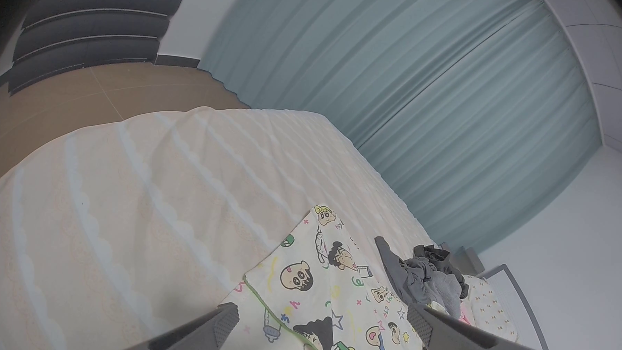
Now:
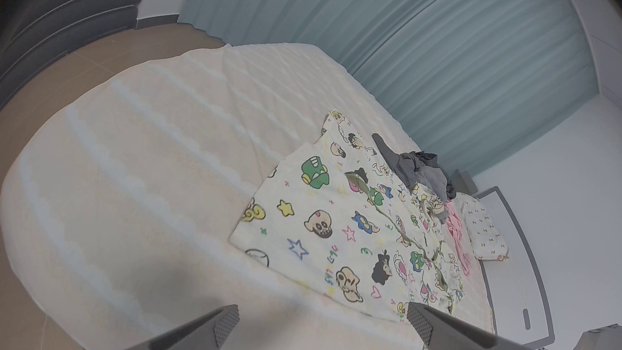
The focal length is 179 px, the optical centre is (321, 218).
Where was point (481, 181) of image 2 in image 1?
[487, 258]
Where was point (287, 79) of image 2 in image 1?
[266, 164]
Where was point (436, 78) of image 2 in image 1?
[445, 154]
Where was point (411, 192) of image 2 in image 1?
hidden
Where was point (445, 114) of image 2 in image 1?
[453, 190]
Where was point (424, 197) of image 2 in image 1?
hidden
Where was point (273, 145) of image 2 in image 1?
hidden
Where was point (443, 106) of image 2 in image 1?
[451, 183]
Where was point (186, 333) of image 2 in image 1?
on the gripper
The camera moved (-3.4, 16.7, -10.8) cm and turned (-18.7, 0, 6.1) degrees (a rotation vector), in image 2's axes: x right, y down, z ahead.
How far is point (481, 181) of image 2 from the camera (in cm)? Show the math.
Match in image 1: (487, 258)
Lens distortion: too large to triangulate
Depth ≈ 152.5 cm
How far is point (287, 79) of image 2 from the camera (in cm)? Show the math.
Match in image 1: (266, 164)
Lens distortion: too large to triangulate
Depth ≈ 38.2 cm
